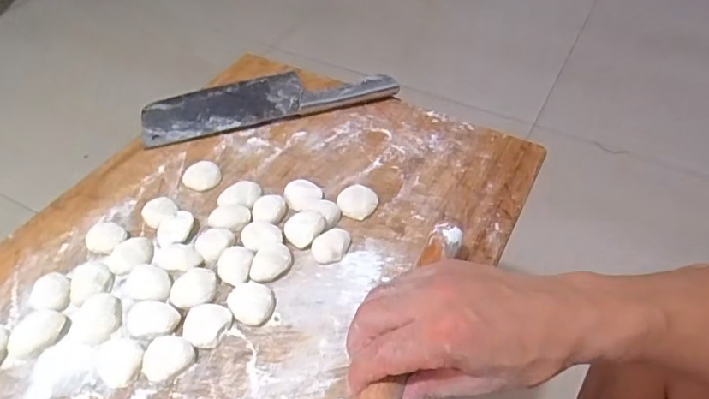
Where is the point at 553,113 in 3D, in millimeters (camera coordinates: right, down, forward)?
(499, -216, 1289)

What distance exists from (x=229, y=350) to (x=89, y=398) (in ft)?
0.324

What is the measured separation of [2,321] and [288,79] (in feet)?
1.243

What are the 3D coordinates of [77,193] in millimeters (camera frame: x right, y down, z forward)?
(-271, -5, 506)

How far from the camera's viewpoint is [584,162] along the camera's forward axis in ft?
3.871

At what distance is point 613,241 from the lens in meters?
1.145

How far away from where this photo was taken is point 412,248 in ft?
1.480

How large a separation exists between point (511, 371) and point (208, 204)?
1.044 ft

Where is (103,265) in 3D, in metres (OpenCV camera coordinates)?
(-0.216, 0.056, 0.443)

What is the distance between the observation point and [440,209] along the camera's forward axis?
1.578 ft

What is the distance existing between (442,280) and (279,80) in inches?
15.30

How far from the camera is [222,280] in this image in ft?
1.403

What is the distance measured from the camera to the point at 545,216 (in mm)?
1117

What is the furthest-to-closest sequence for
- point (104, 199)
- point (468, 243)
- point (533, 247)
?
point (533, 247)
point (104, 199)
point (468, 243)

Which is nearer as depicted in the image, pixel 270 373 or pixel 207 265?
pixel 270 373

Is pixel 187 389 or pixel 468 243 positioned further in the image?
pixel 468 243

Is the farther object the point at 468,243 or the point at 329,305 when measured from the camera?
the point at 468,243

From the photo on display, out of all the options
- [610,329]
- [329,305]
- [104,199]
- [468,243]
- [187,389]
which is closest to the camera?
[610,329]

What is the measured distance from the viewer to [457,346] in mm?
287

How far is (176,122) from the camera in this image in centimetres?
57.2

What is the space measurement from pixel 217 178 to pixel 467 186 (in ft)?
0.812

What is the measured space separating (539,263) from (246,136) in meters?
0.812

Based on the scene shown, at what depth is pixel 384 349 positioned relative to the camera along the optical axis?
0.988 ft
